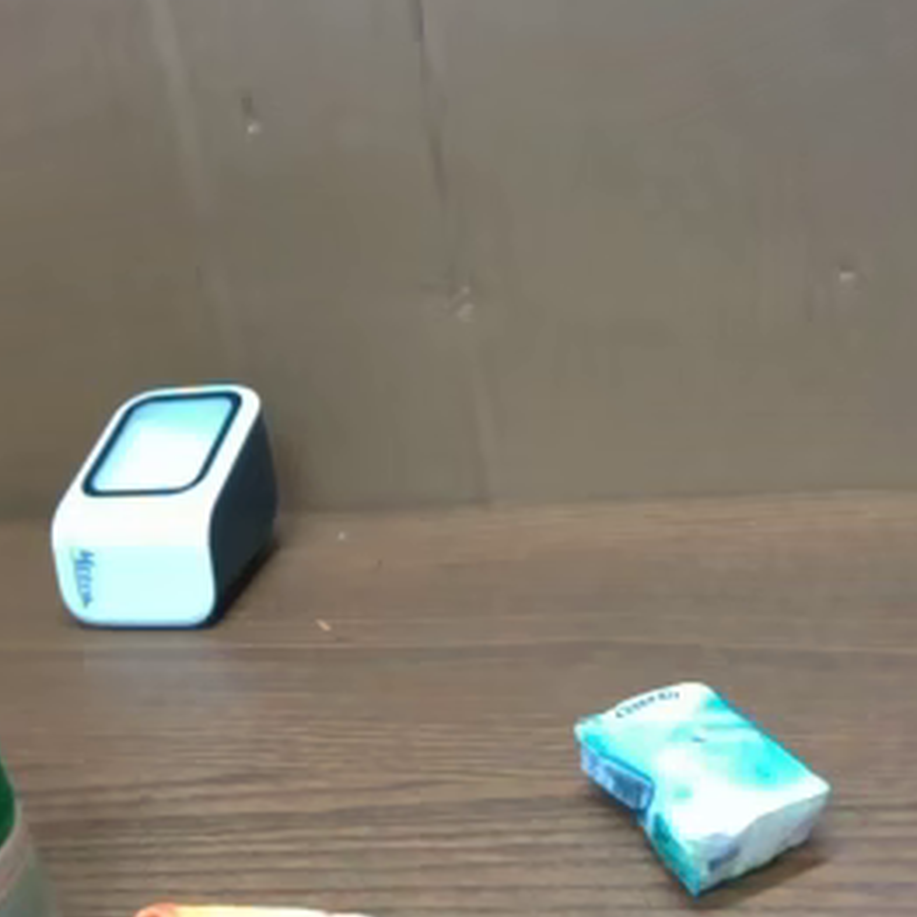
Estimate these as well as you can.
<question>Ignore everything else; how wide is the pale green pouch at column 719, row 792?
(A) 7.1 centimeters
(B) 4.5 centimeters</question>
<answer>A</answer>
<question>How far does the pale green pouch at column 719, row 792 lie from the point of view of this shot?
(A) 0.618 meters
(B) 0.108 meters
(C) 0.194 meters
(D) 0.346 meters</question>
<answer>D</answer>
